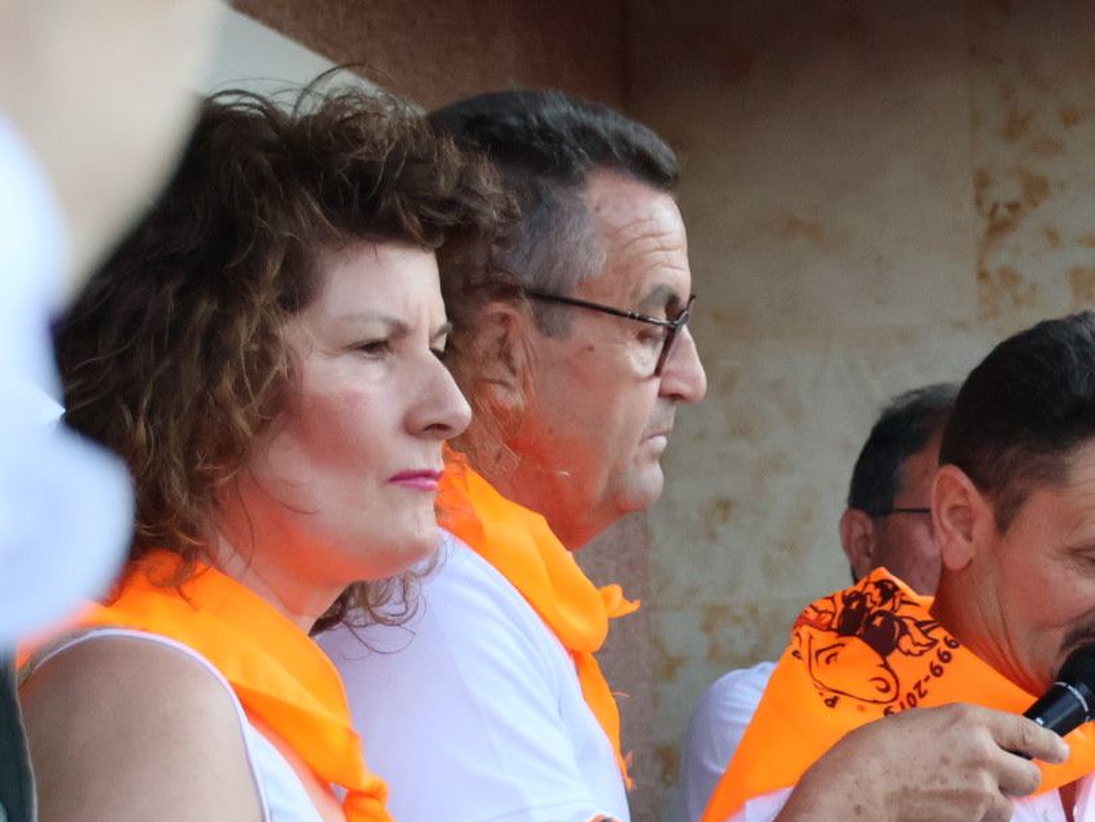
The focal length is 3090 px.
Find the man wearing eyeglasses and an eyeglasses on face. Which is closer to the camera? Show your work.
Man wearing eyeglasses: at (868, 550), depth ≈ 370.6 cm
Eyeglasses on face: at (631, 315), depth ≈ 249.3 cm
Depths: 249.3 < 370.6
Closer to the camera: eyeglasses on face
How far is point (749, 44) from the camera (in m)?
4.396
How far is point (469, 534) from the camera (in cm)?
233.5
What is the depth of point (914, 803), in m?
2.379
